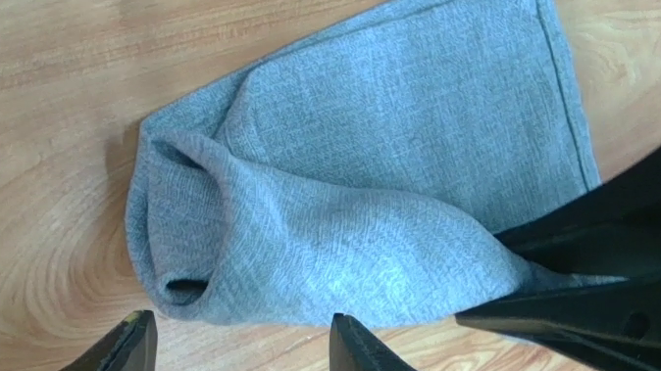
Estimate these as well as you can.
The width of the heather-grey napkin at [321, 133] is 10.9 centimetres.
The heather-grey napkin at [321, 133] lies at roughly 23.6 centimetres from the camera.
